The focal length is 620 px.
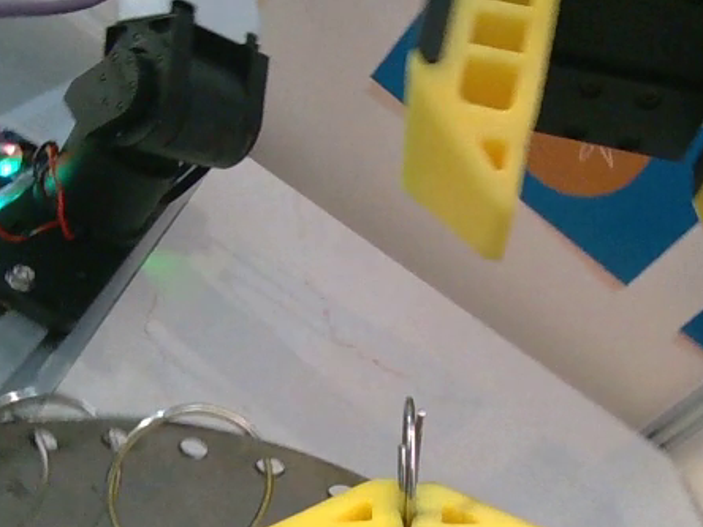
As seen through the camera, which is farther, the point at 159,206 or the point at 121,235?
the point at 159,206

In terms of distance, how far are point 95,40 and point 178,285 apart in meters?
0.324

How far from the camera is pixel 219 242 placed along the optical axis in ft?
1.631

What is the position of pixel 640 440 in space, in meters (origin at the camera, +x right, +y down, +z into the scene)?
(0.384, 0.236, 0.787)

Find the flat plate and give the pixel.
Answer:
[56,466]

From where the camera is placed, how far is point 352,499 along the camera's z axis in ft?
0.270

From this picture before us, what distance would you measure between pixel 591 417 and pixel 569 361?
0.348ft

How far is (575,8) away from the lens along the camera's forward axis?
0.151m

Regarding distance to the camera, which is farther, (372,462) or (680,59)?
(372,462)

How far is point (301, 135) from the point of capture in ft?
2.292

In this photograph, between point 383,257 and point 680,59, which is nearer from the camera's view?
point 680,59

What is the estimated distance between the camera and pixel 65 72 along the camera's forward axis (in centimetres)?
54.4

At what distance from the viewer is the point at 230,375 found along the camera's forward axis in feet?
1.291

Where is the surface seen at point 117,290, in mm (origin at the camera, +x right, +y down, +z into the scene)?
(-140, 17, 387)

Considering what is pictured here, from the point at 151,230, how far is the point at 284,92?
0.284m

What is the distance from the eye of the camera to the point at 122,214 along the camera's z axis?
38.2 cm

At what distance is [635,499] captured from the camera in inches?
25.29

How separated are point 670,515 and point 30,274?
69.2 centimetres
